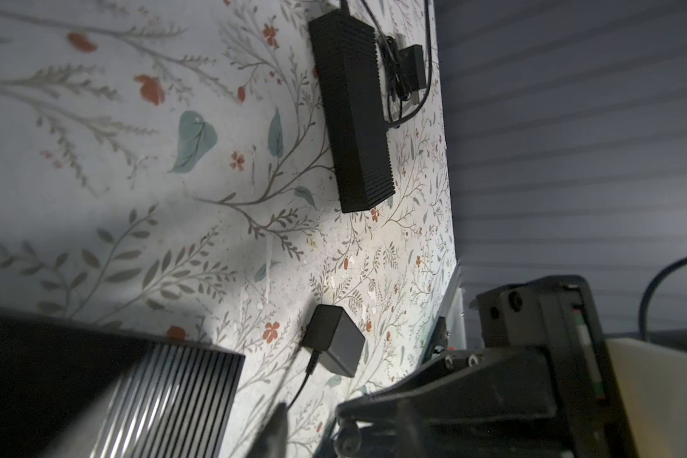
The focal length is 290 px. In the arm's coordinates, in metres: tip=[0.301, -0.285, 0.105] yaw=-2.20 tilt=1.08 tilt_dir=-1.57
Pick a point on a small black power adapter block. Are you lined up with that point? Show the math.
Small black power adapter block: at (334, 341)
Going straight down, the gripper lands at: (220, 383)
Error right in the picture ≈ 0.094 m
Error up in the picture ≈ 0.002 m
Picture right, in the arm's axes = (cos(yaw), sin(yaw)) = (cos(-2.20), sin(-2.20)) = (-0.589, -0.808)
Picture up, in the arm's axes = (-sin(yaw), cos(yaw)) = (0.808, -0.589)
Move = error right × picture right + error up × picture up = 0.094 × (-0.589, -0.808) + 0.002 × (0.808, -0.589) = (-0.054, -0.077) m
Goal = tip + move = (0.301, -0.285) + (-0.054, -0.077) = (0.247, -0.362) m
Length of the move = √((-0.054)² + (-0.077)²) = 0.094 m
Lined up (within 0.02 m)? 0.094 ≥ 0.02, so no
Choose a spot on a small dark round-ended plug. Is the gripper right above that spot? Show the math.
Small dark round-ended plug: at (349, 436)
Going straight down, the gripper lands at: (220, 383)
Error right in the picture ≈ 0.015 m
Error up in the picture ≈ -0.012 m
Picture right, in the arm's axes = (cos(yaw), sin(yaw)) = (cos(-2.20), sin(-2.20)) = (-0.589, -0.808)
Picture up, in the arm's axes = (-sin(yaw), cos(yaw)) = (0.808, -0.589)
Move = error right × picture right + error up × picture up = 0.015 × (-0.589, -0.808) + (-0.012) × (0.808, -0.589) = (-0.019, -0.005) m
Goal = tip + move = (0.301, -0.285) + (-0.019, -0.005) = (0.282, -0.290) m
Length of the move = √((-0.019)² + (-0.005)²) = 0.01965 m
Lined up (within 0.02 m)? 0.01965 < 0.02, so yes
